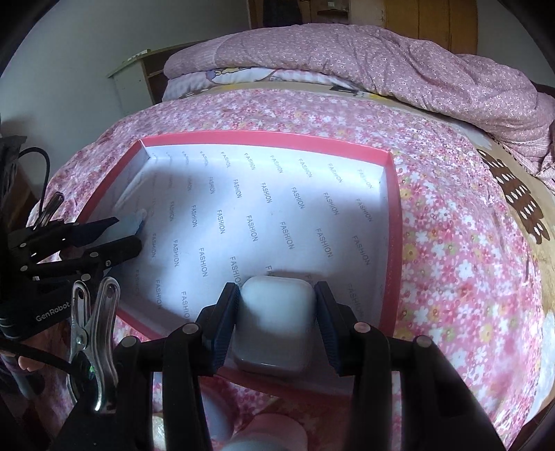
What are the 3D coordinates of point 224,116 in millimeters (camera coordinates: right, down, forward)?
(-84, -186, 295)

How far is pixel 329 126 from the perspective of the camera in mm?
266

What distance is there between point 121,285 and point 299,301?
15.0 centimetres

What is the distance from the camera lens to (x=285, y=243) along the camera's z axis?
0.15 m

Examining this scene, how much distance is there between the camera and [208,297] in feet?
0.44

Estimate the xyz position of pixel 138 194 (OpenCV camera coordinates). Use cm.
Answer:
(-15.3, -4.3, 19.7)

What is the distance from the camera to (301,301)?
0.10 m

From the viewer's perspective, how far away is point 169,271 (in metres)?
0.15

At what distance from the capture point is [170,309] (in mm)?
130

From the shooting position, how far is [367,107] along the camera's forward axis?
33.7 cm

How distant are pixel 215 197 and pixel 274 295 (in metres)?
0.11

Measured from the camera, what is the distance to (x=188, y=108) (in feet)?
1.21

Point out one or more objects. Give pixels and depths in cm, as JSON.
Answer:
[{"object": "white rounded-square case", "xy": [274, 326], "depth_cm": 10.0}]

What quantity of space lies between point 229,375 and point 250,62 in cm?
73.3

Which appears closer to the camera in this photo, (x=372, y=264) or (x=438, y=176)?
(x=372, y=264)

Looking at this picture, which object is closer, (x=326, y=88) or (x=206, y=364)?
(x=206, y=364)

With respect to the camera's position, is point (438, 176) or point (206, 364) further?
point (438, 176)

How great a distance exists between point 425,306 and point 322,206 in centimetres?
10.7
